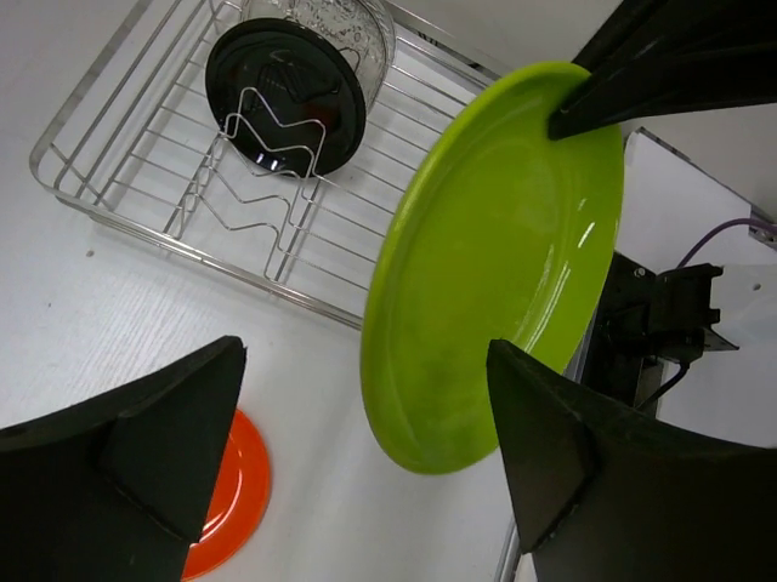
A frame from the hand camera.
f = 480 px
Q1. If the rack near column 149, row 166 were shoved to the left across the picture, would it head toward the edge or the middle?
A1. the edge

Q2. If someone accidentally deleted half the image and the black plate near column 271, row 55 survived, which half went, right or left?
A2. right

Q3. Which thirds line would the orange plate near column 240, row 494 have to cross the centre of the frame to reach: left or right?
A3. right

